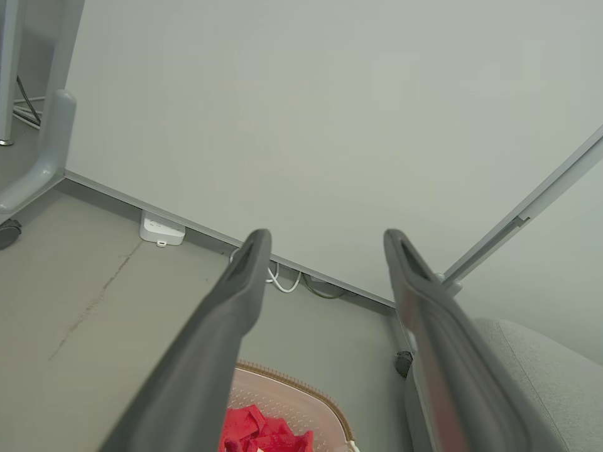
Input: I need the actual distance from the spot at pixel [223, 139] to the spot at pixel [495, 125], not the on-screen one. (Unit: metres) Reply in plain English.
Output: About 0.557 m, straight-line.
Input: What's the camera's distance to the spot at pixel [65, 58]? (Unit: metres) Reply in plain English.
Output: Approximately 0.545 m.
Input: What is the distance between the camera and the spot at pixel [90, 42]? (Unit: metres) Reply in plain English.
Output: It's about 0.529 m away.
